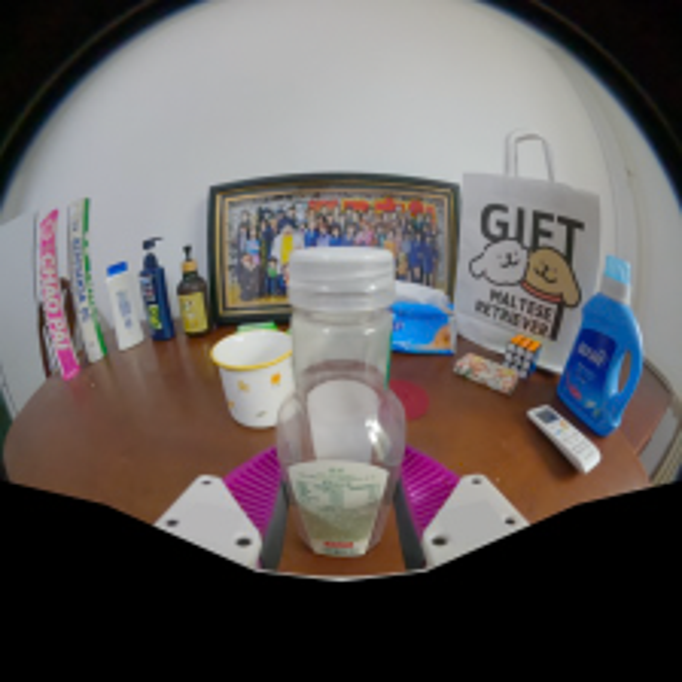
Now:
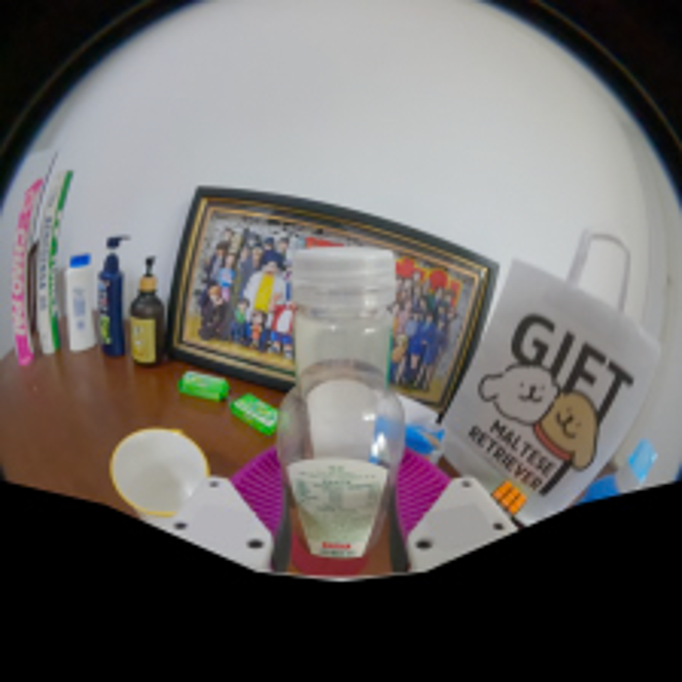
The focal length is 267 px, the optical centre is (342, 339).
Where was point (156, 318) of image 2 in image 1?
[202, 291]
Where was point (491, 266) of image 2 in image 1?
[453, 186]
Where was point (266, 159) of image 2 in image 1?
[257, 155]
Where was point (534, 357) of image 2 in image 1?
[501, 234]
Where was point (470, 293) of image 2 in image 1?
[444, 211]
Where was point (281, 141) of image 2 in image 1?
[265, 139]
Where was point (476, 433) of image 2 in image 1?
[481, 306]
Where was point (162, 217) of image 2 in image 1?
[180, 221]
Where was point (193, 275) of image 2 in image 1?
[224, 254]
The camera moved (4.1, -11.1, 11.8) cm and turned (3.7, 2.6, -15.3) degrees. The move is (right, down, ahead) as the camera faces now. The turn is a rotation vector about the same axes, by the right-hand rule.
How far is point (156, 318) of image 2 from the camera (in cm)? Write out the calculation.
Match in image 1: (202, 291)
Lens distortion: too large to triangulate
Depth by eye ≈ 38.4 cm
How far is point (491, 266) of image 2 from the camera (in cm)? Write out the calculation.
Match in image 1: (453, 186)
Lens distortion: too large to triangulate
Depth by eye ≈ 43.5 cm
